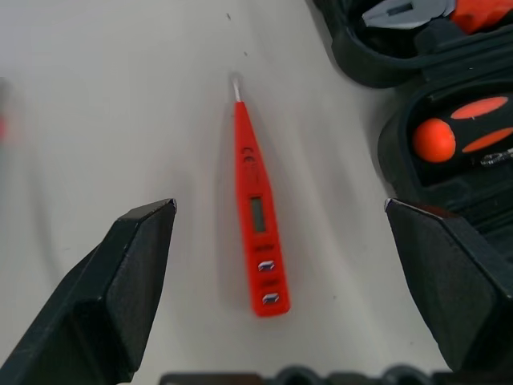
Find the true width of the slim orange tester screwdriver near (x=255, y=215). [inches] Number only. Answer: 0.6
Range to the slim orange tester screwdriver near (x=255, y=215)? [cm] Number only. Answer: 14.6
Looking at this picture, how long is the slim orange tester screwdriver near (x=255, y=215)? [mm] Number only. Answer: 118
